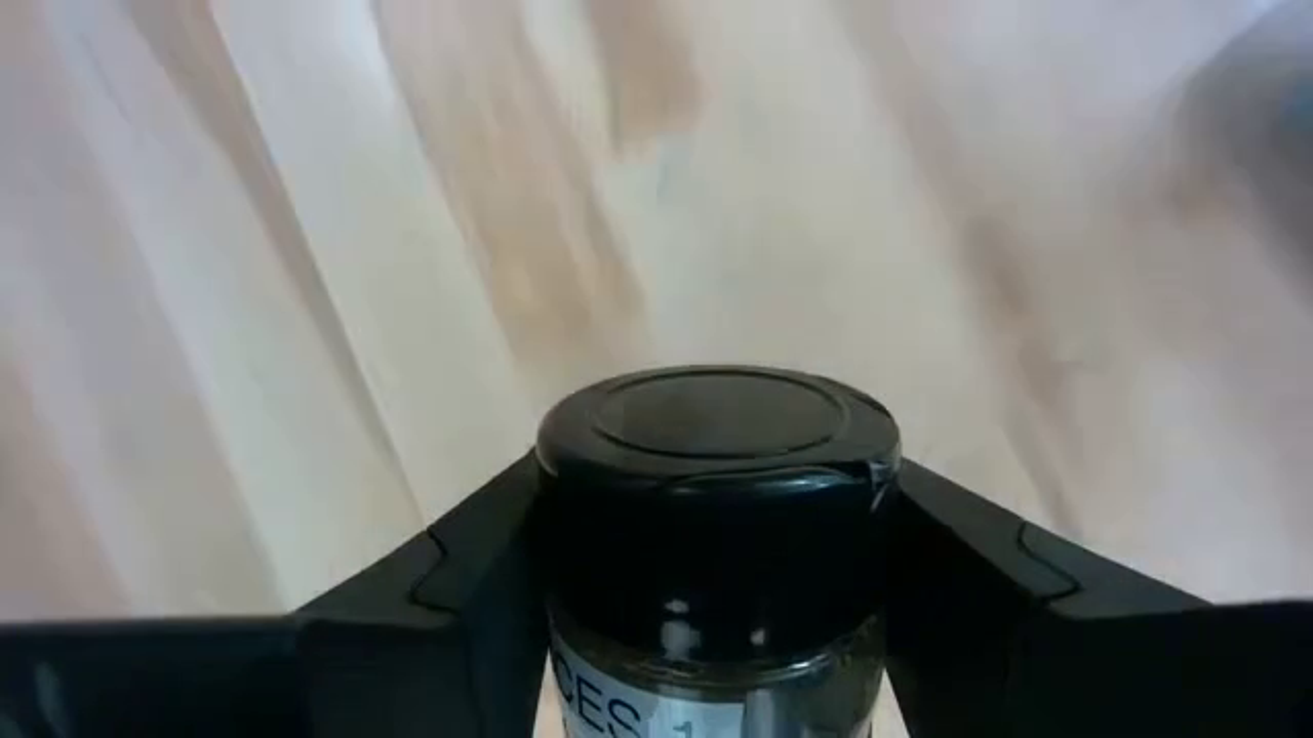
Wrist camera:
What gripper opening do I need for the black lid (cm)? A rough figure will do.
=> 4 cm
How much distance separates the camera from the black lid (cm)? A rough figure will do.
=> 8 cm
